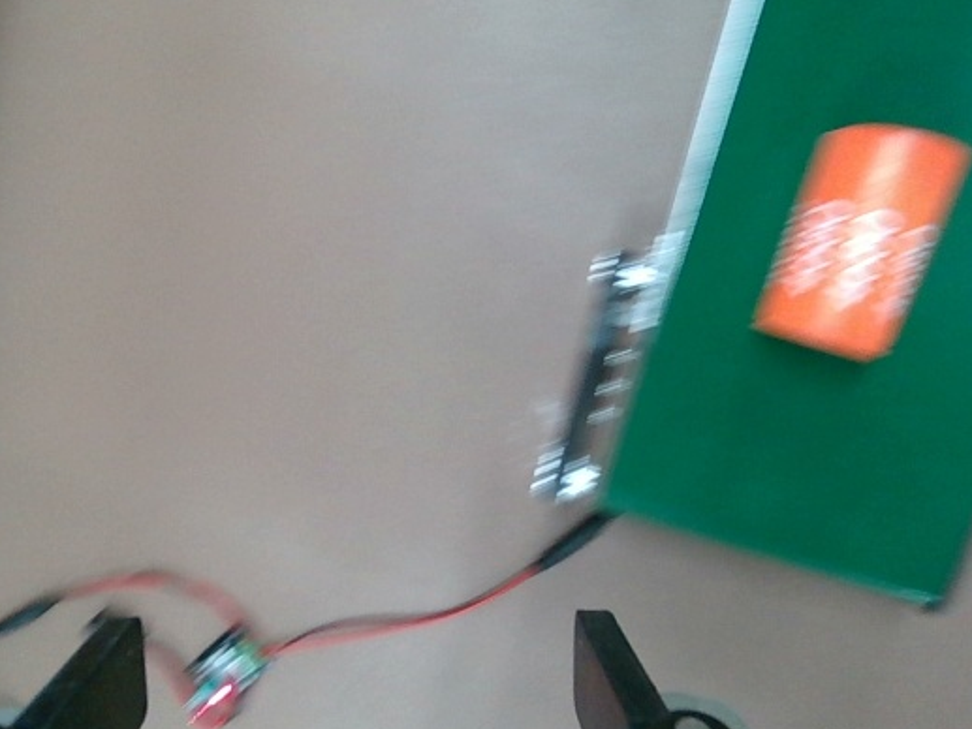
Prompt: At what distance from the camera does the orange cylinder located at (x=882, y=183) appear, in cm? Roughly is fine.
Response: 28

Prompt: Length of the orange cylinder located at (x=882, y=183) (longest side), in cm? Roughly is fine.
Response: 9

